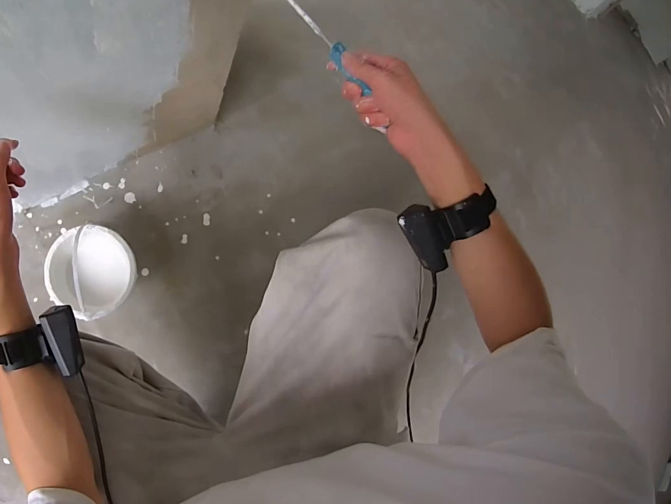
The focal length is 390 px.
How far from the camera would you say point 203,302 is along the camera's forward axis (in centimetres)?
83.6

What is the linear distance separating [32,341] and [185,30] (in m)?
0.48

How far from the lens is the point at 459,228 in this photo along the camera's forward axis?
38.5cm

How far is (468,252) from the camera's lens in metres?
0.39

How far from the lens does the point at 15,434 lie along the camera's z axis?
0.837ft

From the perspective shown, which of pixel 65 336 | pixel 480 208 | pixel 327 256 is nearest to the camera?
pixel 65 336

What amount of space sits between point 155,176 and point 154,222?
11.5 centimetres

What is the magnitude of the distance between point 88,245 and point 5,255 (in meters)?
0.40

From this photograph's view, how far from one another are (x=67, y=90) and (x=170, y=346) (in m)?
0.57

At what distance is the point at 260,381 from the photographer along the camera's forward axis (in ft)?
1.58

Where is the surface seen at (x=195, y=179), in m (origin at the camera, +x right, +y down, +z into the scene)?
(-0.327, -0.173, 0.876)

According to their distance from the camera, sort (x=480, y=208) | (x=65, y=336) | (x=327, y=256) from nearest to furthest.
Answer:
(x=65, y=336)
(x=480, y=208)
(x=327, y=256)

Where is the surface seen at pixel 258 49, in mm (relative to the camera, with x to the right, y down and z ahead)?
(-187, -556, 965)

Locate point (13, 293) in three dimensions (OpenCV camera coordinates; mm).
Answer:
(-300, 47, 280)

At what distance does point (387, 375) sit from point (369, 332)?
0.07 meters

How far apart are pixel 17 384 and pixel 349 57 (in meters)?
0.48

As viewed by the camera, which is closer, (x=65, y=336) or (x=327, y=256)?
(x=65, y=336)

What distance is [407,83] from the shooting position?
0.37 metres

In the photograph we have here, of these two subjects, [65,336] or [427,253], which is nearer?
[65,336]

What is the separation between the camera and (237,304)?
867mm

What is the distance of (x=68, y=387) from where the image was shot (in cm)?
31.7

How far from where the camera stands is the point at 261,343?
1.688 ft
